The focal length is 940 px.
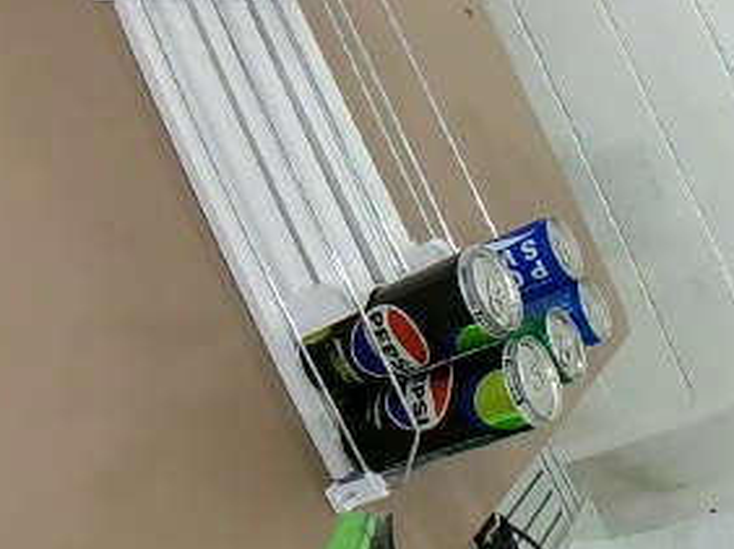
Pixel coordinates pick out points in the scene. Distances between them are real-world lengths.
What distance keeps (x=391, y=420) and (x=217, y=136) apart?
21.8 centimetres

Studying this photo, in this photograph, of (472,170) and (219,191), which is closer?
(219,191)

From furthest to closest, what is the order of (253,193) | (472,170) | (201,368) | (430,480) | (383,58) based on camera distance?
(472,170), (383,58), (430,480), (253,193), (201,368)

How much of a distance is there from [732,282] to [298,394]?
164.6 cm

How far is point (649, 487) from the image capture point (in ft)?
7.208

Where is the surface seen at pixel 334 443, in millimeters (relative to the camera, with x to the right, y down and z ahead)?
(-22, 108, 600)

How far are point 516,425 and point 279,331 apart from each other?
161 millimetres

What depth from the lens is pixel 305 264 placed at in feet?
2.142

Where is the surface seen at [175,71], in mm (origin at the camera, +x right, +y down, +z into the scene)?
(-129, -133, 611)

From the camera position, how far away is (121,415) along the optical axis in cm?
48.4

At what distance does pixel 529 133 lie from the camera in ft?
3.678

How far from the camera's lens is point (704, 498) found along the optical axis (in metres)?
2.130

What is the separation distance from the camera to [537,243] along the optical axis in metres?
0.667

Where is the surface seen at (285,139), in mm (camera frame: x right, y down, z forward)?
(-61, -98, 684)

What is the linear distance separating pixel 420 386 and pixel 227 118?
0.744 feet

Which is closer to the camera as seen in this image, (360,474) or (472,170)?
(360,474)

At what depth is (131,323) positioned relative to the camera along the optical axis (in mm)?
513

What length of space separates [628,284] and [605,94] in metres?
0.442

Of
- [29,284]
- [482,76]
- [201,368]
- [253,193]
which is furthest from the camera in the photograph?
[482,76]

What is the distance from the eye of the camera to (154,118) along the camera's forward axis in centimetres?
58.5

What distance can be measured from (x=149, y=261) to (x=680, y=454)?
1.872 m

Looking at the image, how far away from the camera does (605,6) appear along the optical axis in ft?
6.611
